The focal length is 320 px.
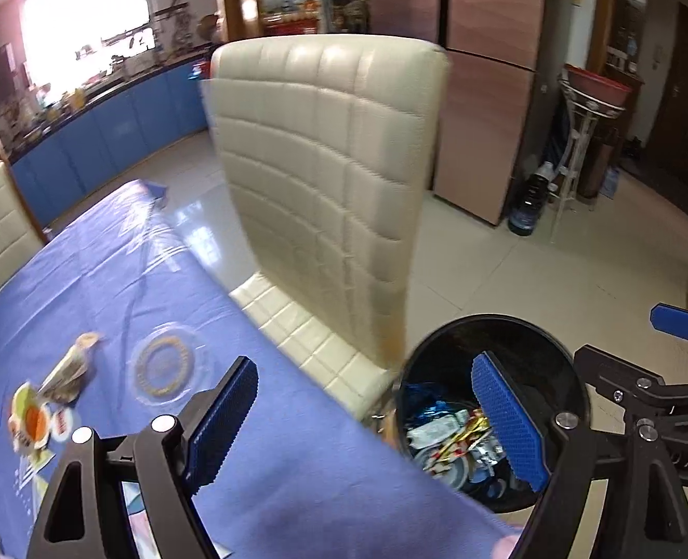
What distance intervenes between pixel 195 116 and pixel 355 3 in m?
1.940

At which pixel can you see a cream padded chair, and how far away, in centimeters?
(329, 189), 36.1 centimeters

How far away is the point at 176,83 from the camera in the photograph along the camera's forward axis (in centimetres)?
224.3

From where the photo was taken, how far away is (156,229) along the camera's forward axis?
0.388 m

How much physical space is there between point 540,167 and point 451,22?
1019mm

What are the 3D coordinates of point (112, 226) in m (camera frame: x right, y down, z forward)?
(-0.373, -0.082, 0.409)

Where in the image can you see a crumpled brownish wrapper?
[71,371]

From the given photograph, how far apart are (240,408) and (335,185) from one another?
0.290 m

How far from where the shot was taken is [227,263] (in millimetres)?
1474

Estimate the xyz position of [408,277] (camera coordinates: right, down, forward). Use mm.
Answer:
(78, -2, 385)

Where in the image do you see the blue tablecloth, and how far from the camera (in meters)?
(105, 282), 0.329 meters

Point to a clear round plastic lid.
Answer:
(165, 368)

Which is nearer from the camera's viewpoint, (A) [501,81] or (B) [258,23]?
(A) [501,81]

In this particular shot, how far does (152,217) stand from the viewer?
0.411 metres

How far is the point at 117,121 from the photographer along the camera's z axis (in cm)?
205.5

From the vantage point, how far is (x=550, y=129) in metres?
1.367

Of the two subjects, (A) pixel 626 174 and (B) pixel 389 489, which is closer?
(B) pixel 389 489

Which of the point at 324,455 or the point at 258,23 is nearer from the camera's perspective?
the point at 324,455

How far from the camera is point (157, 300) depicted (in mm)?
304

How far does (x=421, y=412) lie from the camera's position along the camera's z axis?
49.3 centimetres

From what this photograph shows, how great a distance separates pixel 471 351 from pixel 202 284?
1.096 feet
